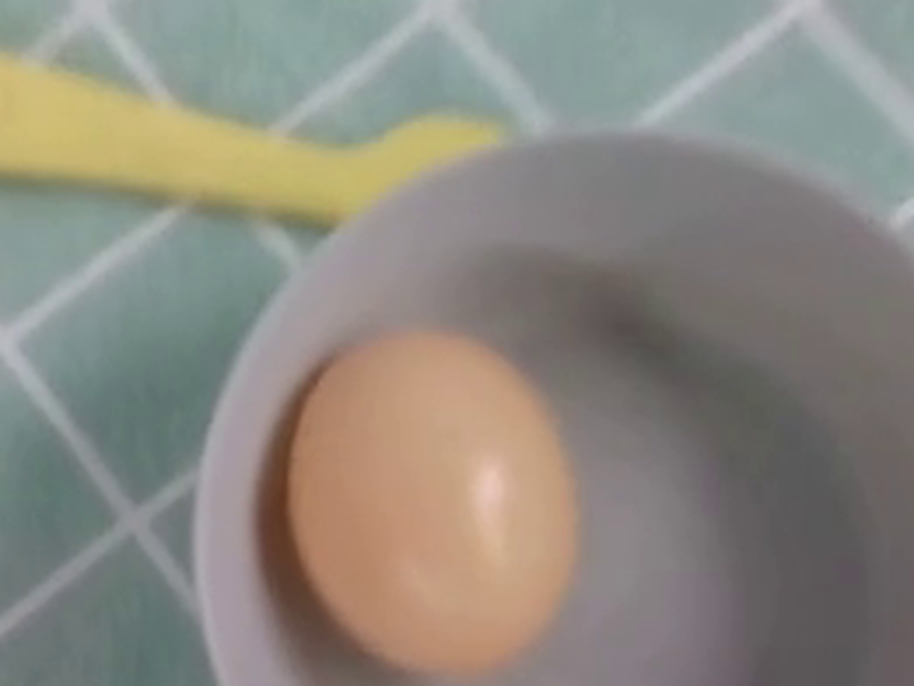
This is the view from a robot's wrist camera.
The real-world width of the egg at x=428, y=498 is close to two inches.
The full yellow handle at x=127, y=138 and the cup at x=856, y=519 are six inches apart.
The egg at x=428, y=498 has a depth from the camera of thirteen inches.
